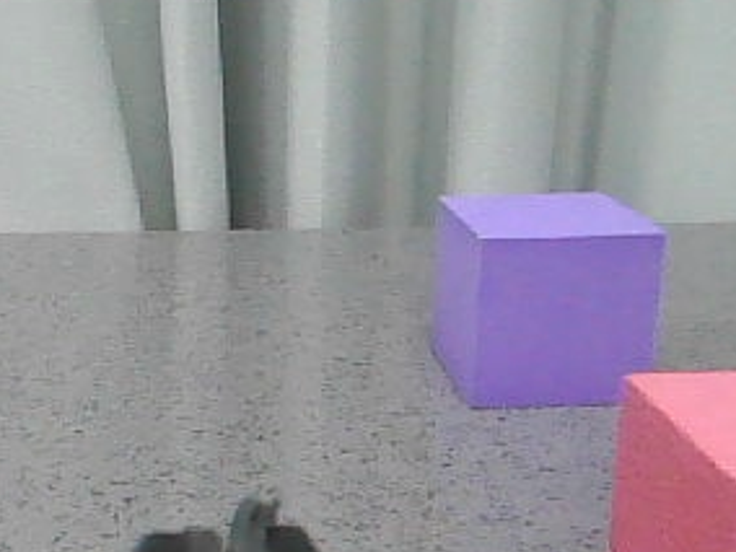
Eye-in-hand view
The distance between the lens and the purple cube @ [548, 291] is 425 mm.
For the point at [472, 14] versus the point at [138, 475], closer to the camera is the point at [138, 475].
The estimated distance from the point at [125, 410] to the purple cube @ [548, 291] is 146 mm.
